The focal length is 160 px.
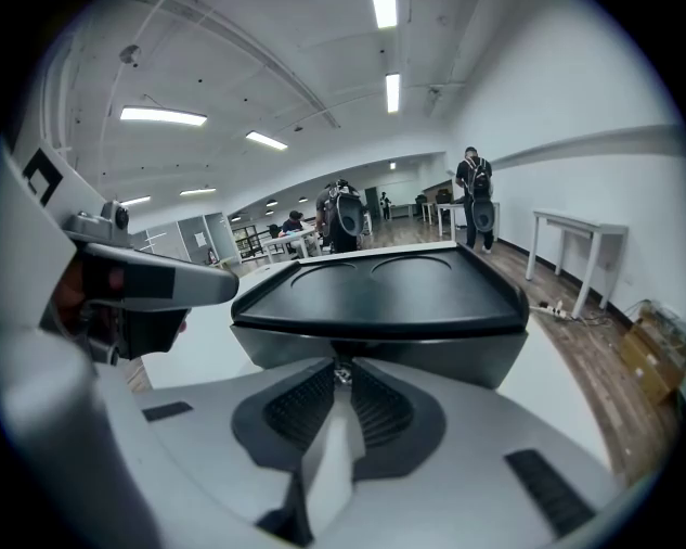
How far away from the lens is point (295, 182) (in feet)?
13.993

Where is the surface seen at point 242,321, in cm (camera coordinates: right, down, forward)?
(-10.0, 4.6, 14.5)

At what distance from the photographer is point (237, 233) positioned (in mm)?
5119

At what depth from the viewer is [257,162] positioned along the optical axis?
4022mm

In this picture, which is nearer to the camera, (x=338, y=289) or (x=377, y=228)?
(x=338, y=289)

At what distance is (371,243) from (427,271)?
12.990ft

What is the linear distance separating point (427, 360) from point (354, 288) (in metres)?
0.086

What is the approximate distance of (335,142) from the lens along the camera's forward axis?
3.618 m

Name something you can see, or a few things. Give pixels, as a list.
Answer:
- white side table [571, 230]

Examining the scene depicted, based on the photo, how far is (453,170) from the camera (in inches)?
130.51

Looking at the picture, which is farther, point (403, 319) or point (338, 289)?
point (338, 289)

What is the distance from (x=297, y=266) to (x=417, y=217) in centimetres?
608.4

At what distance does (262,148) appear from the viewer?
362.4cm

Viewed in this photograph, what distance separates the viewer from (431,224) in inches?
183.31

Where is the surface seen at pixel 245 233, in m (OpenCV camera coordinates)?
(-3.362, -1.411, 5.114)

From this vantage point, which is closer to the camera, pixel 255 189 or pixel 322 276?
pixel 322 276

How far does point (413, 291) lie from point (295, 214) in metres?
3.262

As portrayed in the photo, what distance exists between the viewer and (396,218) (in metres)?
5.465
